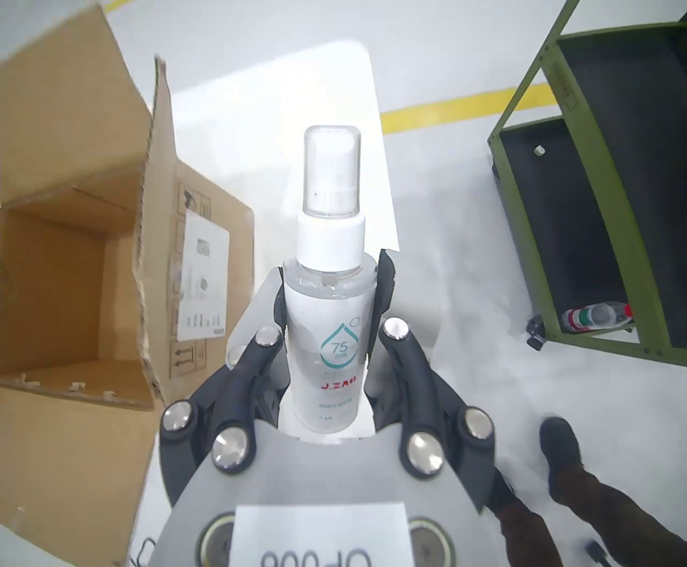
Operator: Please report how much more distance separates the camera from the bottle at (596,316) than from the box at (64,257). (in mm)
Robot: 193
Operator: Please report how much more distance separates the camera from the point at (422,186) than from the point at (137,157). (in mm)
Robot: 677
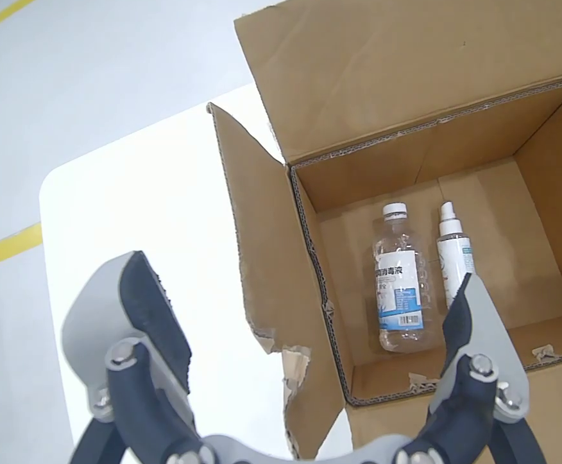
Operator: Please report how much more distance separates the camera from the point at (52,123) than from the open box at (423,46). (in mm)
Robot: 1240
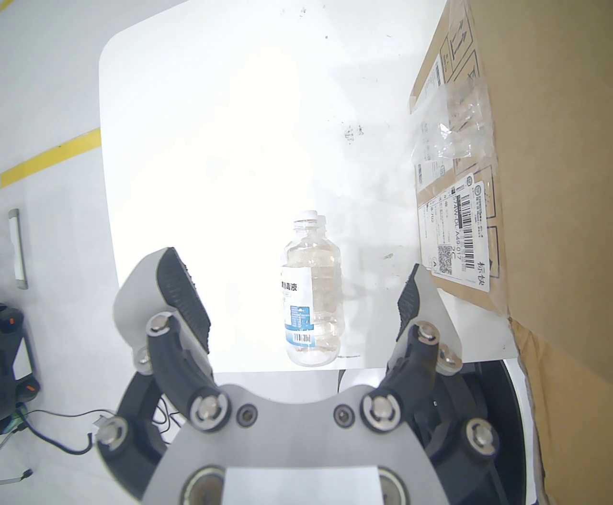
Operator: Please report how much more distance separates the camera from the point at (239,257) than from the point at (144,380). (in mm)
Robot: 254
